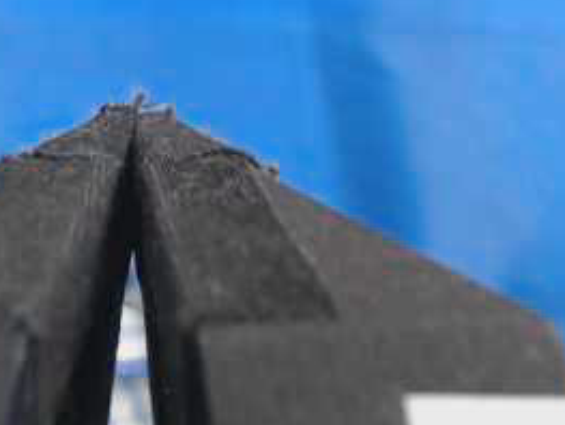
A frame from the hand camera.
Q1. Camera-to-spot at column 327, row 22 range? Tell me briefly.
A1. About 722 mm from the camera.

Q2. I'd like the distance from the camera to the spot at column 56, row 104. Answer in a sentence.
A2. I'd estimate 643 mm.

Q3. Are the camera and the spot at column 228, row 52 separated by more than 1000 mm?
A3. no

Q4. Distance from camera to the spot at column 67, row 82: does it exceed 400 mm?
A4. yes

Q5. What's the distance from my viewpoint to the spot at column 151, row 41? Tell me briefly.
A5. Roughly 692 mm.

